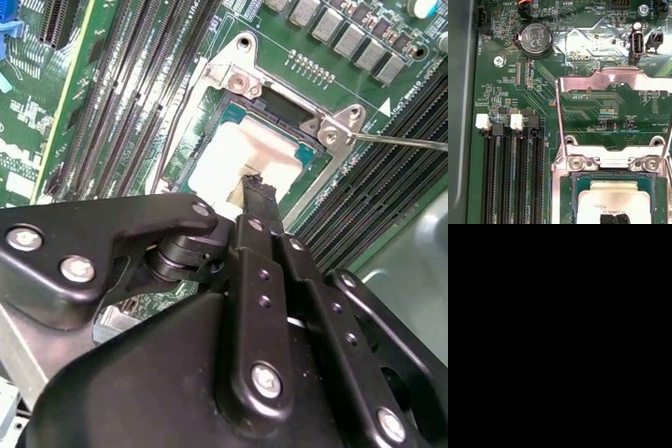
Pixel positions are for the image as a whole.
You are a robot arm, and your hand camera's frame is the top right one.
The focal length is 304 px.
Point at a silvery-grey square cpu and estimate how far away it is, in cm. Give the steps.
Position in the image: (606, 193)
Endpoints: (577, 213), (650, 210)
Size in pixels = sqrt((650 - 577)^2 + (213 - 210)^2) = 73 px
True size ≈ 4.3 cm
Depth = focal length * true size / size in pixels = 304 * 4.3 / 73 = 17.9 cm
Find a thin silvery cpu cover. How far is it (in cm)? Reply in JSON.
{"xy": [618, 73], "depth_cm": 13.9}
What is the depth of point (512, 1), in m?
0.204
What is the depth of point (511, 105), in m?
0.195
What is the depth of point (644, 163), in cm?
18.4
